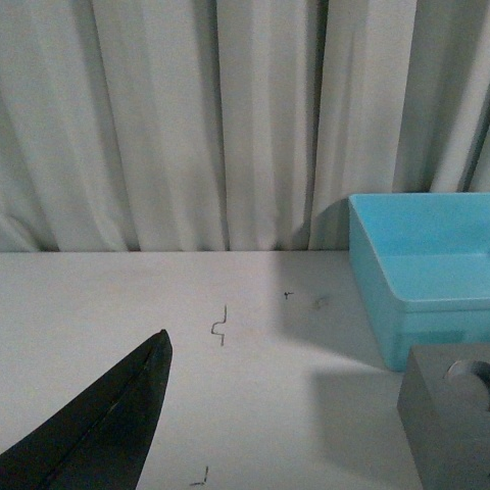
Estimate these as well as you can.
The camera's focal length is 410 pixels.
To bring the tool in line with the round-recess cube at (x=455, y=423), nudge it right.
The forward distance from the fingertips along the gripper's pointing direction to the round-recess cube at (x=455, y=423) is 104 mm.
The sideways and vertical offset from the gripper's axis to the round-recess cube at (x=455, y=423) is 104 mm right and 172 mm down.
